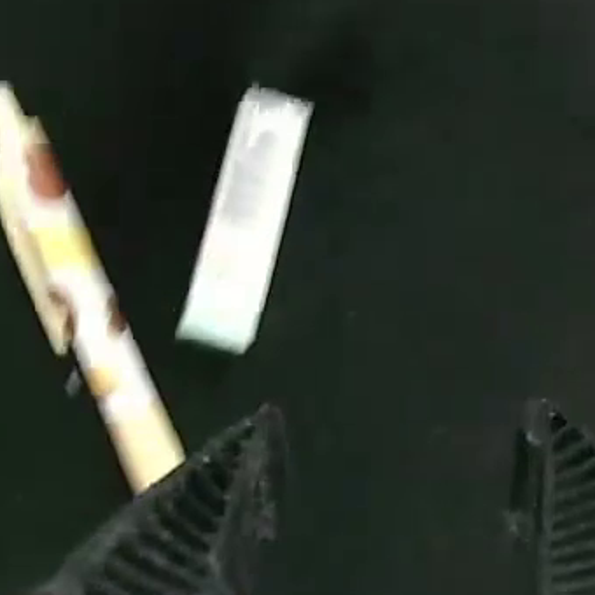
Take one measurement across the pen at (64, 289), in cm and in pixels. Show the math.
Physical size ≈ 1.7 cm
Endpoints: (34, 303), (103, 272)
Size in pixels = sqrt((103 - 34)^2 + (303 - 272)^2) = 76 px
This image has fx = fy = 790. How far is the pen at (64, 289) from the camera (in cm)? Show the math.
Distance = focal length * physical size / size in pixels = 790 * 1.7 / 76 = 17.7 cm
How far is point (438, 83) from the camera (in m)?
0.23
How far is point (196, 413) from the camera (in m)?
0.20
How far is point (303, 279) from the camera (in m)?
0.21
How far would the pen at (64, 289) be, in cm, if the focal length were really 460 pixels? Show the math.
Distance = focal length * physical size / size in pixels = 460 * 1.7 / 76 = 10.3 cm
